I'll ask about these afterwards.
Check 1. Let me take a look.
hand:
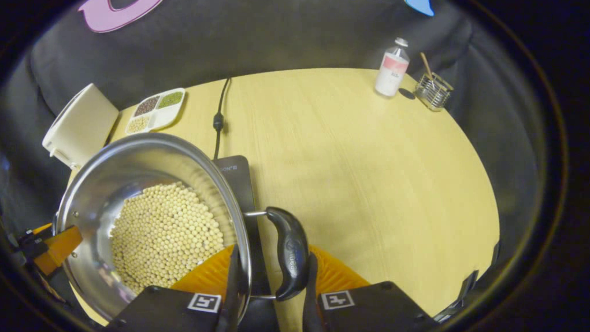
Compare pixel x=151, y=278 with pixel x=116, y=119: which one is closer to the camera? Pixel x=151, y=278
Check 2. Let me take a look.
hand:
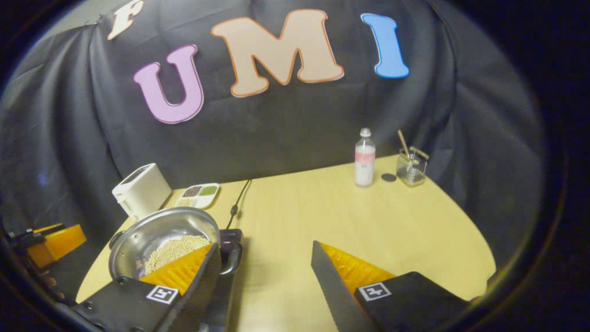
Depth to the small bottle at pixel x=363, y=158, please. 20.6 inches
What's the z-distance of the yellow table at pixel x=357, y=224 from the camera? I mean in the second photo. 16.8 inches
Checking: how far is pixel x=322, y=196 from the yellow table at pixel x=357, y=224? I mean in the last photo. 6.3 inches
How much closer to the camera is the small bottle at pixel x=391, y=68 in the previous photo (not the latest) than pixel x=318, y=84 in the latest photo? 8.3 inches
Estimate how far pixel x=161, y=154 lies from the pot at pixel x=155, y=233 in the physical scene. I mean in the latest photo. 16.4 inches
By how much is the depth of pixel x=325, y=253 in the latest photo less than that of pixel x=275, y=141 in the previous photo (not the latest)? 8.1 inches
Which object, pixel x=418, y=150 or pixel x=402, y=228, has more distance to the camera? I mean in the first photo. Pixel x=418, y=150
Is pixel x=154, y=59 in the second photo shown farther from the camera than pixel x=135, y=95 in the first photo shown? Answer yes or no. Yes
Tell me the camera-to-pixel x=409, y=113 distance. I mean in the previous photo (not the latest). 15.8 inches
